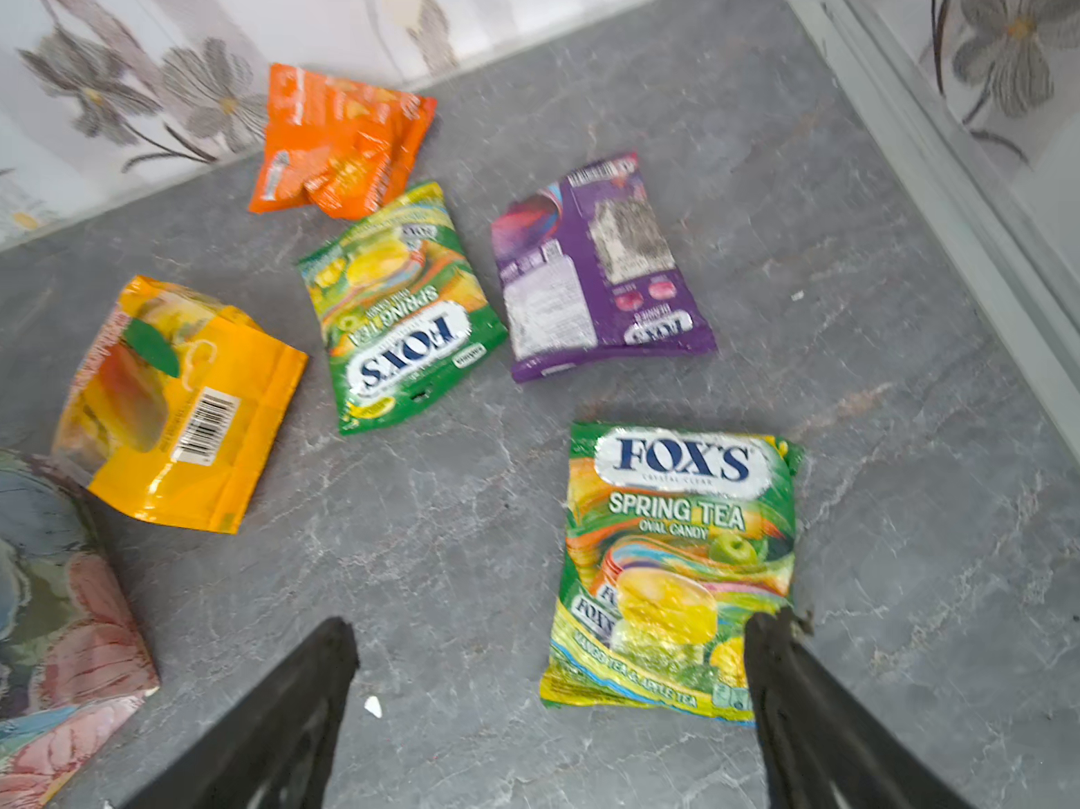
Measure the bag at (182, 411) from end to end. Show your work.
Actual size ~ 14.7 cm
Edges: (78, 368), (270, 447)
Apparent size = sqrt((270 - 78)**2 + (447 - 368)**2) = 208 px
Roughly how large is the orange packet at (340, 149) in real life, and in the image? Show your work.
Actual size ~ 13.5 cm
Edges: (266, 137), (414, 161)
Apparent size = sqrt((414 - 266)**2 + (161 - 137)**2) = 150 px
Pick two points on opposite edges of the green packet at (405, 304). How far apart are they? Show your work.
Actual size ~ 12.4 cm
Edges: (324, 342), (473, 274)
Apparent size = sqrt((473 - 324)**2 + (342 - 274)**2) = 164 px
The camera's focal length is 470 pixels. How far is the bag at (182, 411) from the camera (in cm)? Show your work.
Depth = focal length * actual size / apparent size = 470 * 14.7 / 208 = 33.2 cm
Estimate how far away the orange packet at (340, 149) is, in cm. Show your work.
Depth = focal length * actual size / apparent size = 470 * 13.5 / 150 = 42.3 cm
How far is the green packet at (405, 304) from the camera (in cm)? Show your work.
Depth = focal length * actual size / apparent size = 470 * 12.4 / 164 = 35.5 cm
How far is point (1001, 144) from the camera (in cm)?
29.3
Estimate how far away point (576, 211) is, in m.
0.34
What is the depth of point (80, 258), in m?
0.49
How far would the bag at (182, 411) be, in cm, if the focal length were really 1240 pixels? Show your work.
Depth = focal length * actual size / apparent size = 1240 * 14.7 / 208 = 87.6 cm
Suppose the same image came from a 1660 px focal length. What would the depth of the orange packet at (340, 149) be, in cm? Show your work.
Depth = focal length * actual size / apparent size = 1660 * 13.5 / 150 = 149.4 cm
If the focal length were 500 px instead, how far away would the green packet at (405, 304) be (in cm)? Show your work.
Depth = focal length * actual size / apparent size = 500 * 12.4 / 164 = 37.8 cm
